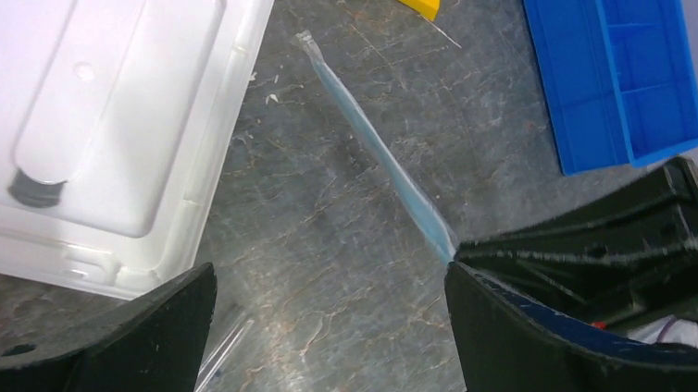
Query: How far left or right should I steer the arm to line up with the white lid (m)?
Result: Left 0.17 m.
